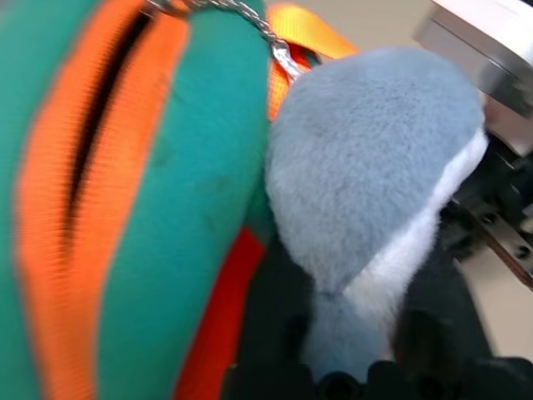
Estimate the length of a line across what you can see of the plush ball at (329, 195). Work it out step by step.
Physical size: about 4.6 cm
Edge pixels: (266, 167), (434, 243)
Size in pixels = sqrt((434 - 266)^2 + (243 - 167)^2) = 184 px
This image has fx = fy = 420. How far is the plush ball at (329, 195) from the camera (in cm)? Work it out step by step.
Depth = focal length * physical size / size in pixels = 420 * 4.6 / 184 = 10.5 cm
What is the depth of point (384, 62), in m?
0.111
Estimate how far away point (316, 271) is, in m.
0.095
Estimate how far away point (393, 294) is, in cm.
9.3
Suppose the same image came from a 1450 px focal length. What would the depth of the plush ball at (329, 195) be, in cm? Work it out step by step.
Depth = focal length * physical size / size in pixels = 1450 * 4.6 / 184 = 36.2 cm
